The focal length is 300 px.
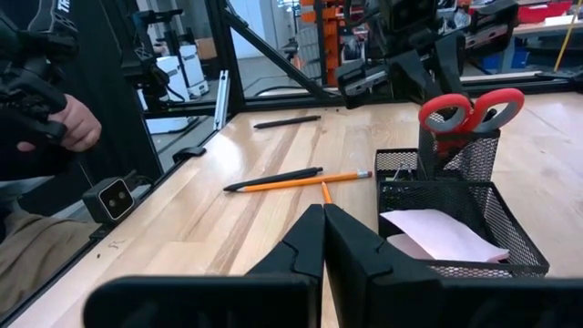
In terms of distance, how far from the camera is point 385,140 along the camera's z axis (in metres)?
0.488

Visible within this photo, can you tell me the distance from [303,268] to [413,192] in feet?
0.838

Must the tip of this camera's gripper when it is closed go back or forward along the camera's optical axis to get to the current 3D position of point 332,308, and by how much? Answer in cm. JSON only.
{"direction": "forward", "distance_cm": 12.8}

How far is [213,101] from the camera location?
0.746 meters

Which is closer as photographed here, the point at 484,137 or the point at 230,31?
the point at 484,137

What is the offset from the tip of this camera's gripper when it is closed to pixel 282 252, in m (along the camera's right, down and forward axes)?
(-0.013, 0.002, -0.041)

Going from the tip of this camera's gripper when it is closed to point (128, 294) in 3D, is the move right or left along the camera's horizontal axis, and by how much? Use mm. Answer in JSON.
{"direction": "left", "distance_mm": 30}

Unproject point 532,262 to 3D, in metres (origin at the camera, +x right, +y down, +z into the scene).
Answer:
(0.168, 0.068, 0.205)

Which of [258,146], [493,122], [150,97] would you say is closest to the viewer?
[493,122]

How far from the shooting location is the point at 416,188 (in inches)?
11.24

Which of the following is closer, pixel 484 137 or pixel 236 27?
pixel 484 137

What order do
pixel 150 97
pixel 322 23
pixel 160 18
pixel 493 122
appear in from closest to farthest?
pixel 493 122 → pixel 150 97 → pixel 322 23 → pixel 160 18

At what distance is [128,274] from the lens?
298 mm

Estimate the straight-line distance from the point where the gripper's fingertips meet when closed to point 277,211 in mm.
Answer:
253

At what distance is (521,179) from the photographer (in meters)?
0.348

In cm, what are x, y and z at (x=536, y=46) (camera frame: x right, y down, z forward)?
(180.3, -88.2, 216.9)

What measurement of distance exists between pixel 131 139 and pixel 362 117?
1.718 m

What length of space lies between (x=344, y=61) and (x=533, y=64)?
4.757 feet

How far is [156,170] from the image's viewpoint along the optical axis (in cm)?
197.6

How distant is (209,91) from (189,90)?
10.53 inches

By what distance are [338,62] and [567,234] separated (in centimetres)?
205.1

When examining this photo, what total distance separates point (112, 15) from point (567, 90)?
0.936 m

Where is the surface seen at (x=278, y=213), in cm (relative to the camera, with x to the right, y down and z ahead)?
(-1.7, 5.8, 35.5)

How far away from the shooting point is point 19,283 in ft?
1.977

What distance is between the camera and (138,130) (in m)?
1.847

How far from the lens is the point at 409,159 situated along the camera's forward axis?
14.60 inches

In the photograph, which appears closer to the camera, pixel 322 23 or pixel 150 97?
pixel 150 97
